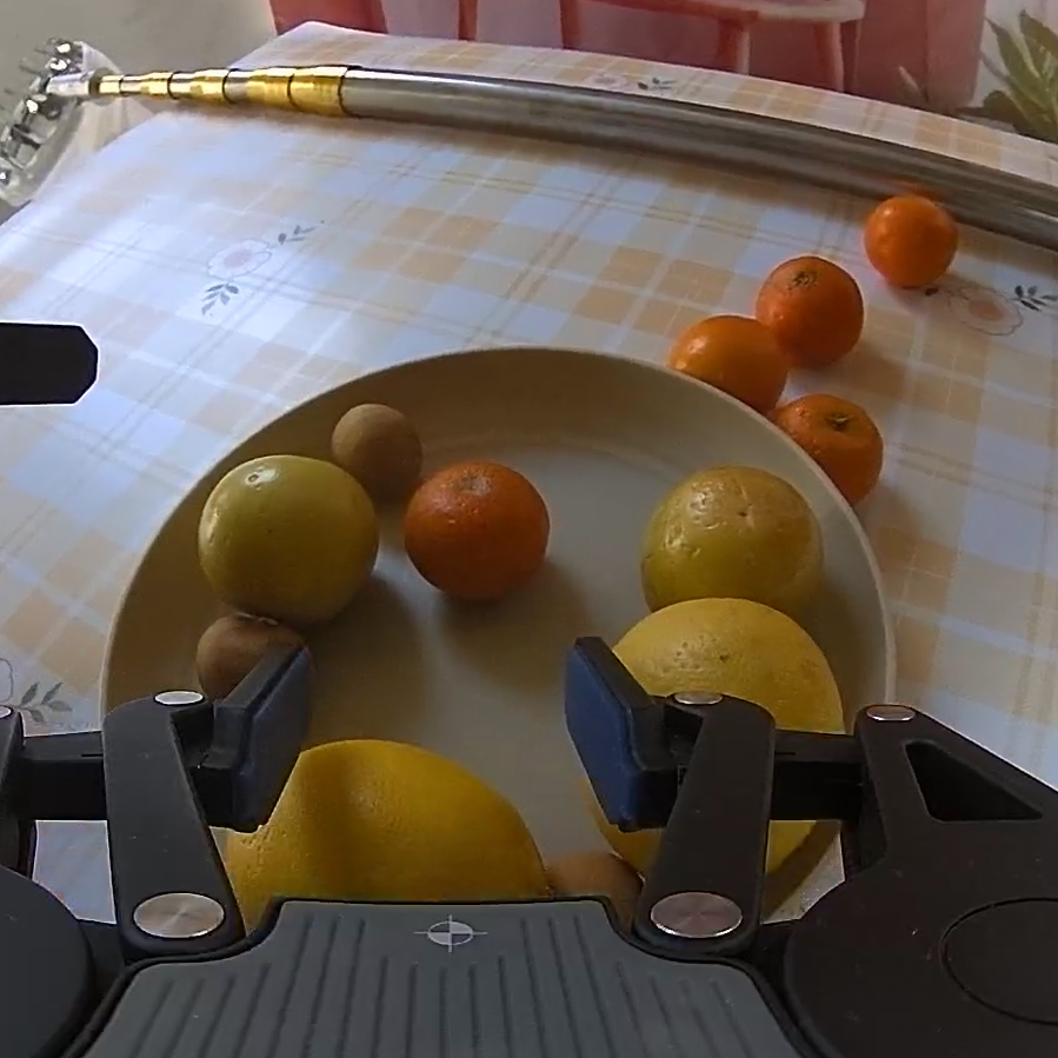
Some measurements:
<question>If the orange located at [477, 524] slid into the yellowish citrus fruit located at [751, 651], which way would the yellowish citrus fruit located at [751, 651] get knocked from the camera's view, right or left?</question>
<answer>right</answer>
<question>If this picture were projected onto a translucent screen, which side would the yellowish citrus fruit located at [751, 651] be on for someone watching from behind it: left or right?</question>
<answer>left</answer>
